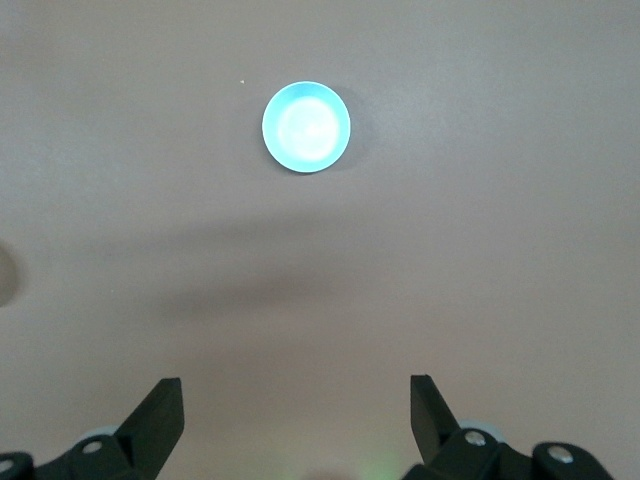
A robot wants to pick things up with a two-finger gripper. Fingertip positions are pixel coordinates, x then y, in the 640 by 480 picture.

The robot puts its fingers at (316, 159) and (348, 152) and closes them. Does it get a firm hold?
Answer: No

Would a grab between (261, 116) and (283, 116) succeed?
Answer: Yes

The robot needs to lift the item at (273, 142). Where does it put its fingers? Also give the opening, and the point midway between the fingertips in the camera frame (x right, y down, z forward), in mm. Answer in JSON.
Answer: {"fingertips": [[256, 124], [286, 122]], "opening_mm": 44, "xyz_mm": [-74, -171, 559]}

